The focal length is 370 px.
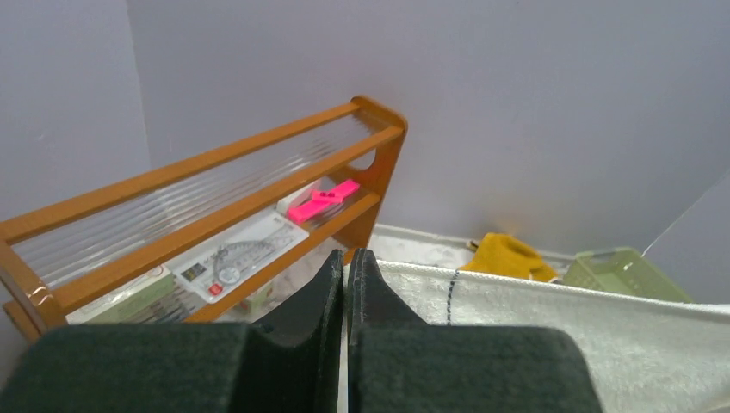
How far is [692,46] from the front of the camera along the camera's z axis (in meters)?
0.62

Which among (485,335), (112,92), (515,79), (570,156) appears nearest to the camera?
(485,335)

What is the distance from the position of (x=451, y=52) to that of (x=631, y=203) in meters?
0.57

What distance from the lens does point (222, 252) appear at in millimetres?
479

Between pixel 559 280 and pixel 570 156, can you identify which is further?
pixel 559 280

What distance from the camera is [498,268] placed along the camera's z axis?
766mm

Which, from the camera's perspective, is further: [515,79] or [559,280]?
[559,280]

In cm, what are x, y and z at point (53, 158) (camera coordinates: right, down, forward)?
(-37.8, -6.3, 44.3)

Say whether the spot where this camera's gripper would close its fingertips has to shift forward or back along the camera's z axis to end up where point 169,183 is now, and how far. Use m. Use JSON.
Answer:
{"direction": "forward", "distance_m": 0.214}

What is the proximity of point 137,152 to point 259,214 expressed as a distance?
0.29 metres

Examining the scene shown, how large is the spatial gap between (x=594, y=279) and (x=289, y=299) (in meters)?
0.83

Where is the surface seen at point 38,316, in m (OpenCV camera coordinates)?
(-0.210, 0.067, 0.235)

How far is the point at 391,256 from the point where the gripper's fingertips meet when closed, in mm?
639

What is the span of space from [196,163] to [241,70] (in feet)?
0.98

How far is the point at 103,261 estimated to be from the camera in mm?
282

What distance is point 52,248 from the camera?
280mm

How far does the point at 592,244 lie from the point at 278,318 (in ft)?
3.38

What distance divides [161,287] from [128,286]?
33 mm

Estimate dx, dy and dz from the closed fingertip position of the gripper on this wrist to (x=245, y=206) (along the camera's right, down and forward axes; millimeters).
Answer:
(-111, -23, 210)

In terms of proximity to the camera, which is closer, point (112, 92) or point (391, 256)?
point (112, 92)

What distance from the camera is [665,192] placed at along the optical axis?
0.83 metres

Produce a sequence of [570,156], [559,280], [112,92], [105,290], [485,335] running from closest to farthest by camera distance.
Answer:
[485,335] → [105,290] → [112,92] → [570,156] → [559,280]

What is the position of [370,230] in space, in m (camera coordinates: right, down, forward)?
(0.004, 0.036, 0.713)

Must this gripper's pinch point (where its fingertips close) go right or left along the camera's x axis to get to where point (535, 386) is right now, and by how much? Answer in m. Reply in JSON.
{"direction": "right", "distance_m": 0.021}

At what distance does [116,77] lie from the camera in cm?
55.4

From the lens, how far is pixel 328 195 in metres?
0.62

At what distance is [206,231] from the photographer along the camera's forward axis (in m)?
0.32
